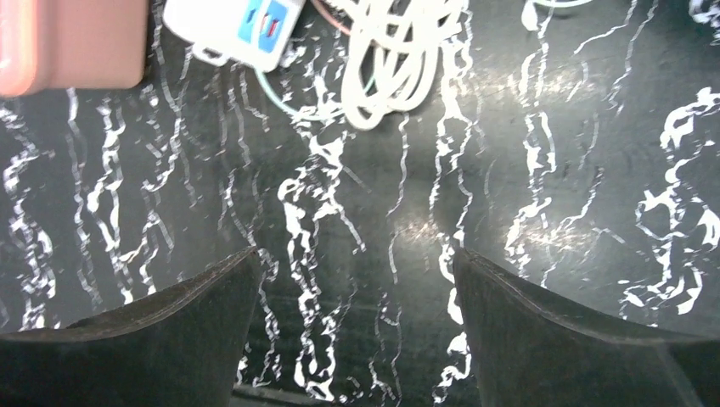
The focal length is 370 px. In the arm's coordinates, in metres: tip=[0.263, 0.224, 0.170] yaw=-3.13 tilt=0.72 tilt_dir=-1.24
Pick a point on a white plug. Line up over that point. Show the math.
White plug: pixel (239, 30)
Spot straight below the gripper: (406, 194)
Error right in the image ~ -0.106 m
Error up in the image ~ 0.116 m
Image right, in the arm's axes = (cos(yaw), sin(yaw)) = (cos(-3.13), sin(-3.13)) = (-1.000, -0.012)
Image up, in the arm's axes = (-sin(yaw), cos(yaw)) = (0.012, -1.000)
Move = error right * image right + error up * image up = -0.106 * (-1.000, -0.012) + 0.116 * (0.012, -1.000) = (0.107, -0.115) m
Target = tip + move = (0.263, 0.224) + (0.107, -0.115) = (0.370, 0.109) m
Length of the move = sqrt(0.107**2 + (-0.115)**2) = 0.157 m
Lined up already (within 0.02 m)? 0.157 >= 0.02, so no
